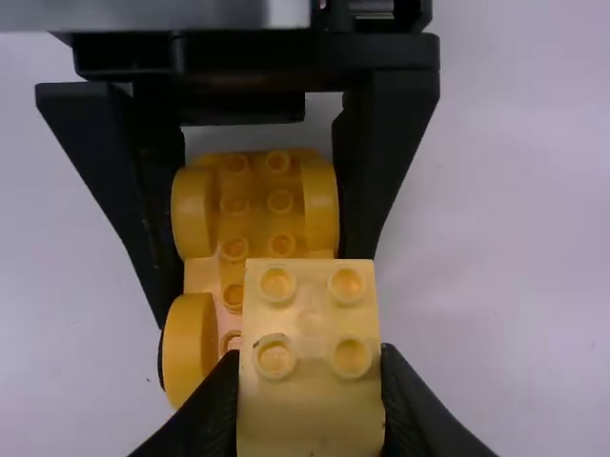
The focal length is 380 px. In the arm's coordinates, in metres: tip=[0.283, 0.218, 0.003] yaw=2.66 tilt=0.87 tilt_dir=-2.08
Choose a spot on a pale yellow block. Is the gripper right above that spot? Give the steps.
Pale yellow block: at (310, 315)
Going straight down, the gripper lands at: (308, 369)
Gap right in the picture ≈ 0.000 m
Gap up in the picture ≈ 0.013 m
Picture right, in the arm's axes = (cos(yaw), sin(yaw)) = (cos(2.66), sin(2.66)) = (-0.886, 0.463)
Picture up, in the arm's axes = (-sin(yaw), cos(yaw)) = (-0.463, -0.886)
Move = gap right × picture right + gap up × picture up = 0.000 × (-0.886, 0.463) + 0.013 × (-0.463, -0.886) = (-0.006, -0.012) m
New position = tip + move = (0.283, 0.218) + (-0.006, -0.012) = (0.277, 0.206) m
Length of the move = √((-0.006)² + (-0.012)²) = 0.013 m
Lined up (within 0.02 m)? 0.013 < 0.02, so yes
